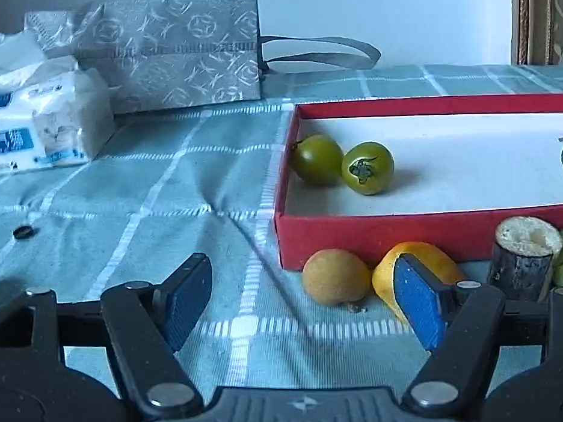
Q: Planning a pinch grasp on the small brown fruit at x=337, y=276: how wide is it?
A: Looks like 3.2 cm.
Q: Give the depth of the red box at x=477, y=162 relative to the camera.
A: Estimated at 32.7 cm.
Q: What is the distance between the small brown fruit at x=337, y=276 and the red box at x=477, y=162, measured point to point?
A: That's roughly 18.2 cm.
